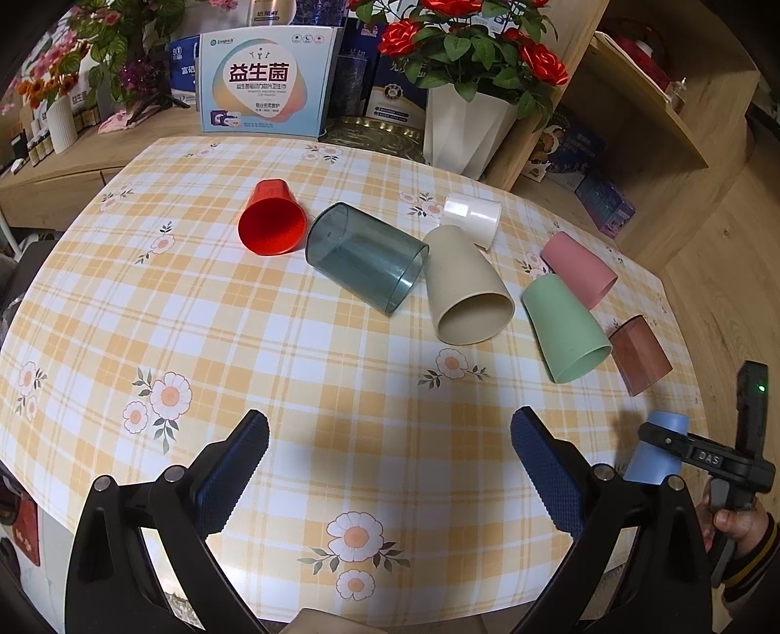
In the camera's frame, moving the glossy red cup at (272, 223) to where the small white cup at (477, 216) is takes 22.2 cm right, 2.1 cm up and 4.0 cm forward.
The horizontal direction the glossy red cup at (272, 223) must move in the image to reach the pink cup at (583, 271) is right.
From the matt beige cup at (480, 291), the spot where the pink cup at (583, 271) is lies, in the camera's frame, 18.6 cm right, 4.4 cm up and 10.8 cm forward.
